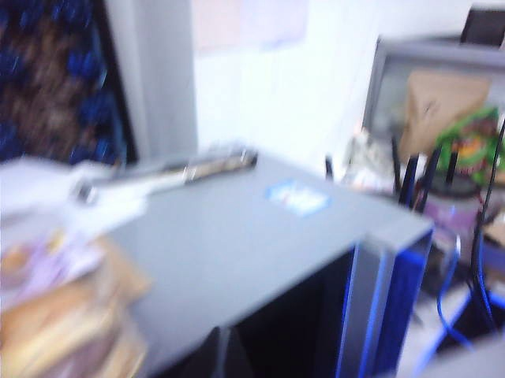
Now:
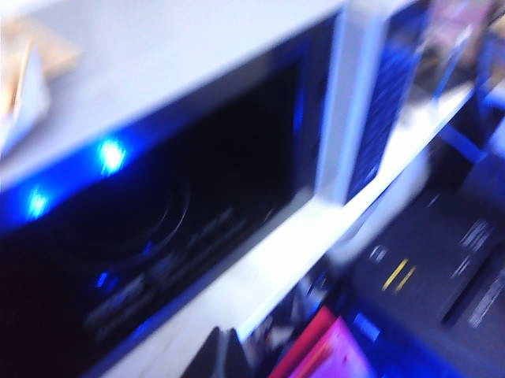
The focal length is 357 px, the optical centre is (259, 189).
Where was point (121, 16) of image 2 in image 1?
[185, 243]
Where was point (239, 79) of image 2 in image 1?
[278, 306]
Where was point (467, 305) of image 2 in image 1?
out of view
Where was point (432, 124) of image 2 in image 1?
[440, 322]
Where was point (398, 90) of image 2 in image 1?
[407, 304]
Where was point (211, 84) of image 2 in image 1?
[257, 315]
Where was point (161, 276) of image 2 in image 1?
out of view
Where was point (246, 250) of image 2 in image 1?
out of view
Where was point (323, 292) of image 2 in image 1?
out of view
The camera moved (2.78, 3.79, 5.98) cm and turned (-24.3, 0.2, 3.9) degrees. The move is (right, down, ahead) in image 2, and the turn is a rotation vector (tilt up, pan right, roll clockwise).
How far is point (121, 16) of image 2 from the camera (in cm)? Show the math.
Match in image 1: (185, 243)
Lens distortion: small
With the camera's turn undone = (185, 243) rotated by (24.3, -0.2, -3.9) degrees = (181, 94)
Parallax in y = 94 - 16 = 78 px
Pixels from centre = 94 - 189 = -95 px
Depth = (focal length * move down - pixels from centre * move ahead) / parallax = (357 * 3.79 - (-95) * 5.98) / 78 = (1353.03 - (-568.1)) / 78 = 1921.13 / 78 = 24.6 cm
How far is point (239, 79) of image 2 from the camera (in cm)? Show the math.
Match in image 1: (278, 306)
Lens distortion: small
With the camera's turn undone = (278, 306) rotated by (24.3, -0.2, -3.9) degrees = (278, 149)
Parallax in y = 149 - 79 = 70 px
Pixels from centre = 149 - 189 = -40 px
Depth = (focal length * move down - pixels from centre * move ahead) / parallax = (357 * 3.79 - (-40) * 5.98) / 70 = (1353.03 - (-239.2)) / 70 = 1592.23 / 70 = 22.7 cm
